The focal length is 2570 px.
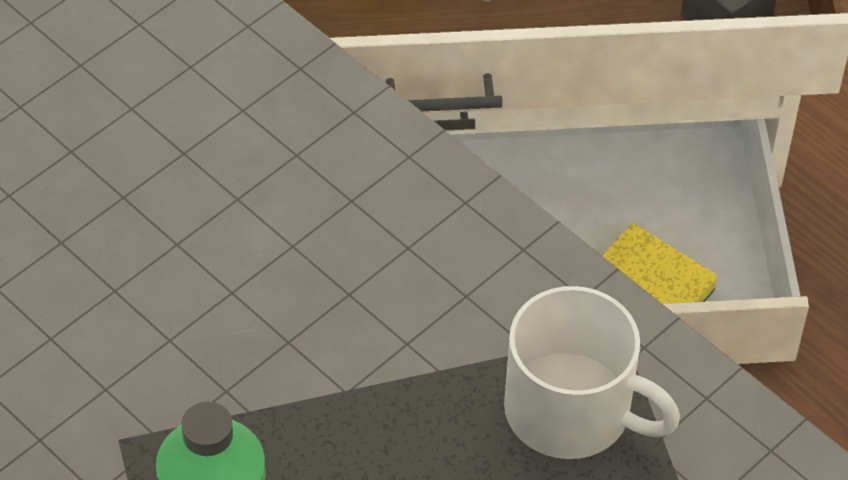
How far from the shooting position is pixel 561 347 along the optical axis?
1.71m

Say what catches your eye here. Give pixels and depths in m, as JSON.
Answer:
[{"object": "mug", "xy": [577, 358], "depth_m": 1.717}]

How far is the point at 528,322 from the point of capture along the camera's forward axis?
166.9 centimetres

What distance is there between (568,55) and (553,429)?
2.241 ft

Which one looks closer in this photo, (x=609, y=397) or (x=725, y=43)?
(x=609, y=397)

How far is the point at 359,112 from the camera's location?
184.4cm

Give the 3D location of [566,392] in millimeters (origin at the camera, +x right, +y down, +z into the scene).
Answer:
(90, 96, 1613)

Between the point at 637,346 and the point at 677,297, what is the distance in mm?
980

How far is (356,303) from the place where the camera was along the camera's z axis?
5.728 feet

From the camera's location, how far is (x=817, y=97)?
9.277 feet

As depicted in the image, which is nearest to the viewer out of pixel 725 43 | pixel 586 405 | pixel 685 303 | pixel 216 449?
pixel 216 449

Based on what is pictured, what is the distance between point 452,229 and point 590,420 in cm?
20.8

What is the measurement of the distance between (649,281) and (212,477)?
1.16m

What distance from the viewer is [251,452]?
5.055 feet

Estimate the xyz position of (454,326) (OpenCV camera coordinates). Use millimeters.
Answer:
(21, 59, 1736)

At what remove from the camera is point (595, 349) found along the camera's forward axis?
5.600 feet

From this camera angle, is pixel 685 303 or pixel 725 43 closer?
pixel 725 43

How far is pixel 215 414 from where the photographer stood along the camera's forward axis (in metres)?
1.52
